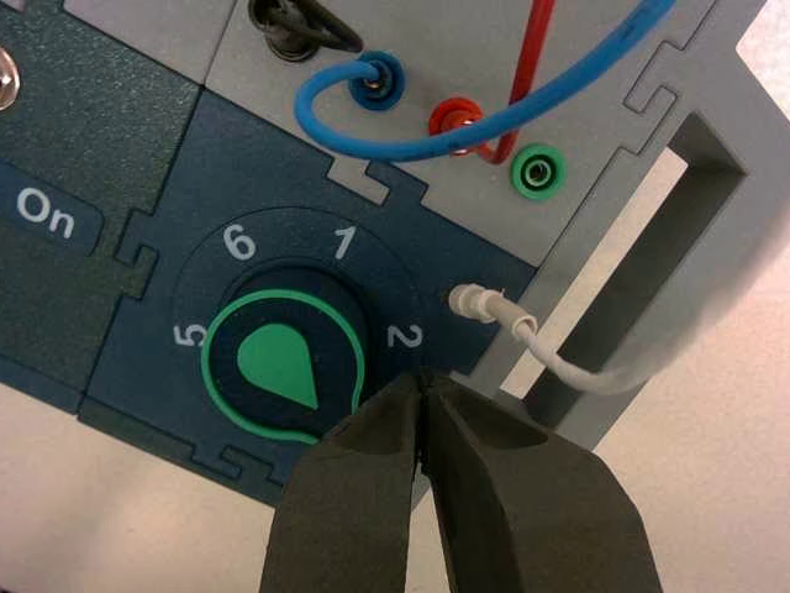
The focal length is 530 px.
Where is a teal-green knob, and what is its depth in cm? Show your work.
Pixel: (285, 366)
Edges: (283, 269), (283, 440)
Size in pixels = 440 − 269 = 171 px
True size ≈ 4.4 cm
Depth = focal length × true size / size in pixels = 530 × 4.4 / 171 = 13.6 cm
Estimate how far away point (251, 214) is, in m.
0.140
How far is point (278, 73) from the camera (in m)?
0.129
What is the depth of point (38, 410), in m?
0.263
